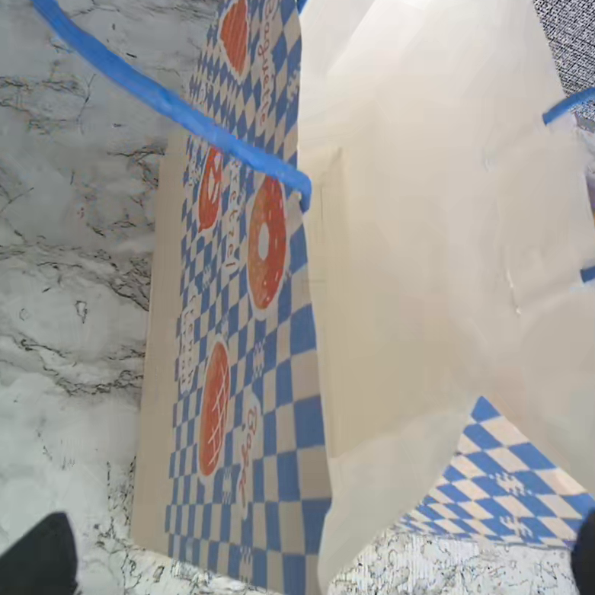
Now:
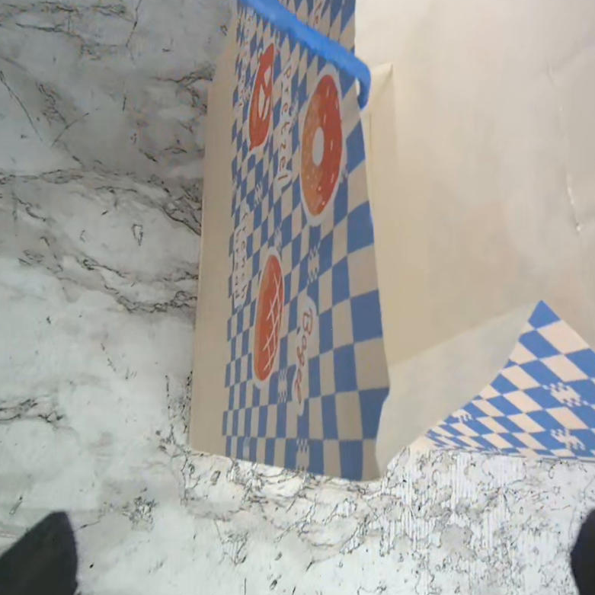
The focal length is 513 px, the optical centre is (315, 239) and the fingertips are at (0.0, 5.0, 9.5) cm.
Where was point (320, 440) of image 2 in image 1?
[263, 550]
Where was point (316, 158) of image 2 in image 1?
[261, 252]
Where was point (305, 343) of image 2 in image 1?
[250, 443]
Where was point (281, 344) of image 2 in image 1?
[226, 439]
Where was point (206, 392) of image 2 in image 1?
[149, 482]
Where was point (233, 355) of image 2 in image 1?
[178, 444]
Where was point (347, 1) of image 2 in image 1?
[291, 106]
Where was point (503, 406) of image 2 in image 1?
[453, 493]
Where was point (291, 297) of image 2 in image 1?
[237, 390]
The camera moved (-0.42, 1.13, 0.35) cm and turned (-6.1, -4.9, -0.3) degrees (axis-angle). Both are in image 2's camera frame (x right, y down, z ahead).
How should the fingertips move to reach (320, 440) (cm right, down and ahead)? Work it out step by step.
Match in image 1: (263, 550)
Lens distortion: small, but non-square pixels can throw off triangulation
Depth ≈ 14.4 cm
Right of the camera ≈ 0.1 cm
Down from the camera ≈ 5.3 cm
Offset = (right, down, depth) − fingertips = (0.1, 5.3, 14.4) − (0.0, 5.0, 9.5) = (0.1, 0.3, 4.9) cm
Between the fingers? no
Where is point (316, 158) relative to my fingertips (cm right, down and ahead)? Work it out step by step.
Match in image 1: (261, 252)
Lens distortion: small, but non-square pixels can throw off triangulation
Depth ≈ 16.9 cm
Right of the camera ≈ 0.0 cm
Down from the camera ≈ -2.5 cm
Offset = (right, down, depth) − fingertips = (0.0, -2.5, 16.9) − (0.0, 5.0, 9.5) = (0.0, -7.5, 7.4) cm
Between the fingers? no
